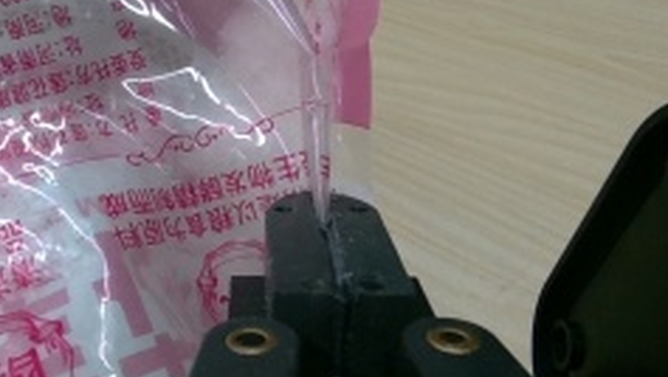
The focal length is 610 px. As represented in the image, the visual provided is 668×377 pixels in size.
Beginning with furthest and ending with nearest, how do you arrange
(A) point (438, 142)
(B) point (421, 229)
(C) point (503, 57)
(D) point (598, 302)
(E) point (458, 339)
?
(C) point (503, 57) > (A) point (438, 142) > (B) point (421, 229) > (D) point (598, 302) > (E) point (458, 339)

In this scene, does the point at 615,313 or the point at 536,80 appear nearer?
the point at 615,313

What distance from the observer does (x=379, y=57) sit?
385 millimetres

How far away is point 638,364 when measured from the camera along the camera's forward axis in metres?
0.093

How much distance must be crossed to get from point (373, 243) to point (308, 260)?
0.011 metres

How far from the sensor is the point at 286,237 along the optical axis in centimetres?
9.5

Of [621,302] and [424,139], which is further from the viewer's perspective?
[424,139]

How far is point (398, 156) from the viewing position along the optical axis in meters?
0.322

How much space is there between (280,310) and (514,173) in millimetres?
241

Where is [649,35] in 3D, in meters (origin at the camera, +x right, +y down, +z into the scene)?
(0.171, -0.084, 0.357)

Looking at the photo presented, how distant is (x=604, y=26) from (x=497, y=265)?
0.599ft

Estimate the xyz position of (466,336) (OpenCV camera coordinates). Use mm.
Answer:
(15, 18, 74)

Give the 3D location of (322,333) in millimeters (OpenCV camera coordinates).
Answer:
(-2, 19, 80)

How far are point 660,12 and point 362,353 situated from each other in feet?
1.189

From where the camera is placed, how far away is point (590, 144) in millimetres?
307

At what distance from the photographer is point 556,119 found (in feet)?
1.057

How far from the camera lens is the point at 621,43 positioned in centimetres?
35.6

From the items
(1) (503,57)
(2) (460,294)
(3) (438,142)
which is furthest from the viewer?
(1) (503,57)

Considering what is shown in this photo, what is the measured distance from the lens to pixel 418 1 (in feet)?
1.388

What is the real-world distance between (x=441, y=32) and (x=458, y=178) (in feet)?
0.418

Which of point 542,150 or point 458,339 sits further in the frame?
point 542,150

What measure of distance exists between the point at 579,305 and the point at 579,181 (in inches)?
7.10

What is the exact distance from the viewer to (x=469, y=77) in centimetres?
35.8
